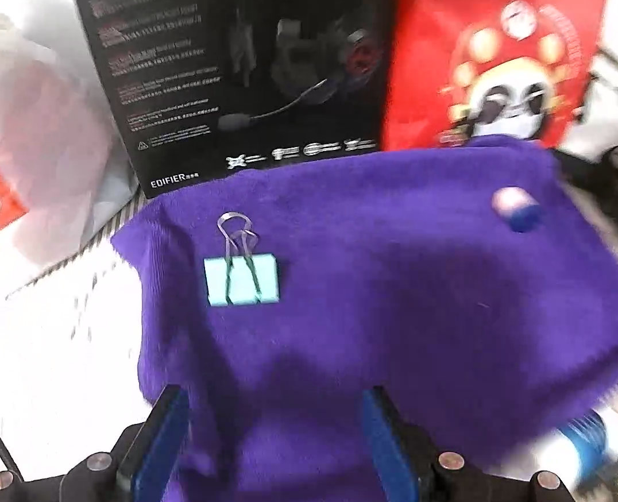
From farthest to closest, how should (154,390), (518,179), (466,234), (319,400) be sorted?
(518,179)
(466,234)
(319,400)
(154,390)

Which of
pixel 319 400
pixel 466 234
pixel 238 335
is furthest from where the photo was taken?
pixel 466 234

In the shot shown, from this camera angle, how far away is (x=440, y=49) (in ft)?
0.707

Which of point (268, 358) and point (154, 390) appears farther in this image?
point (268, 358)

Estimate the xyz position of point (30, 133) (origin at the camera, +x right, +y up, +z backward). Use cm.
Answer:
(-16.8, 8.2, -16.0)

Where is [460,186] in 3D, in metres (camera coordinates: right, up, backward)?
(0.124, 0.055, -0.266)

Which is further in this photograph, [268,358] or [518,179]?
[518,179]

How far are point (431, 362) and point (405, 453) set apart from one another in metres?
0.123

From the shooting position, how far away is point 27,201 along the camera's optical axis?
0.576 feet

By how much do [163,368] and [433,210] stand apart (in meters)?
0.214

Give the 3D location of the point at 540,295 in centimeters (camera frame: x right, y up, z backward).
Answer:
(16.9, -2.5, -21.4)

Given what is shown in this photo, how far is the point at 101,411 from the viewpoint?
16.5 cm

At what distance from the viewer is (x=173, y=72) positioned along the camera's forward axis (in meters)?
0.200

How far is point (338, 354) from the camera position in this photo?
0.188 m

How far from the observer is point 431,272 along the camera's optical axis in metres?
0.222

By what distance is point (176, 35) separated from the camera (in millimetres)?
180

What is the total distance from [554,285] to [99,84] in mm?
359

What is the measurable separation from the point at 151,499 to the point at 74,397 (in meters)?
0.156

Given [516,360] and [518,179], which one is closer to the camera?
[516,360]

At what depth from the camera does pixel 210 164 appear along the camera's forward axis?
0.878ft

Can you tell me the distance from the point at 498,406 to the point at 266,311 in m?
0.151

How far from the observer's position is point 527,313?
205 millimetres

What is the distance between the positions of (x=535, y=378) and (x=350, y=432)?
0.410ft
